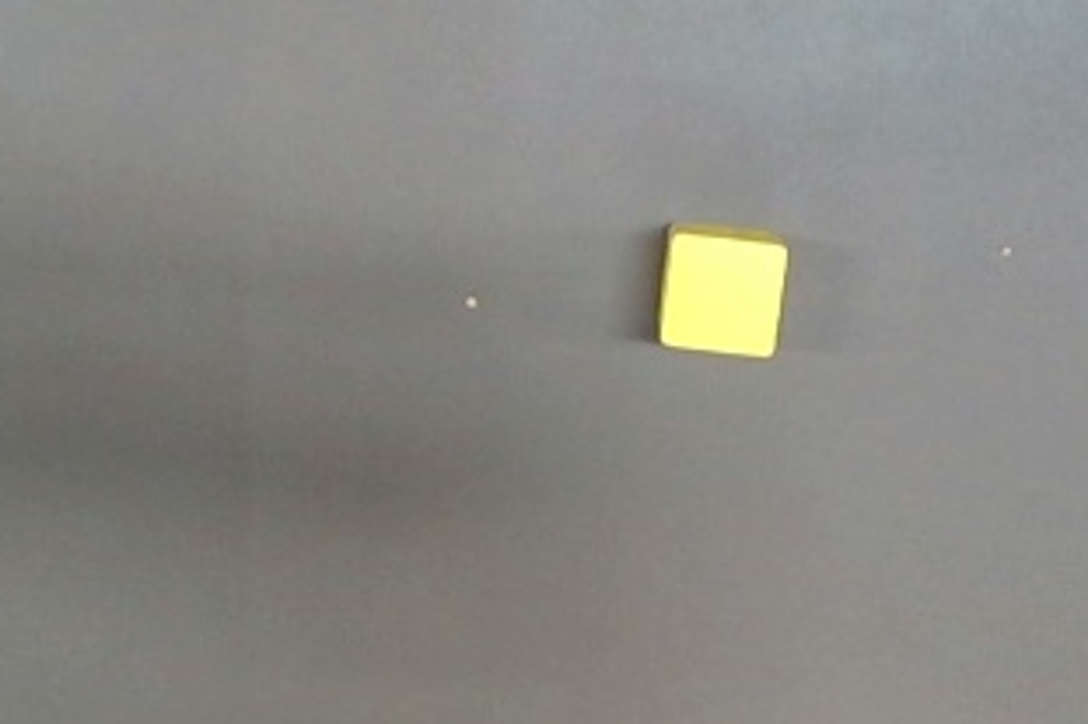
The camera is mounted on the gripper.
the yellow block at pixel x=722, y=274 aperture needed (centimetres): 5.0
distance camera to the yellow block at pixel x=722, y=274 (centimetres): 58.6
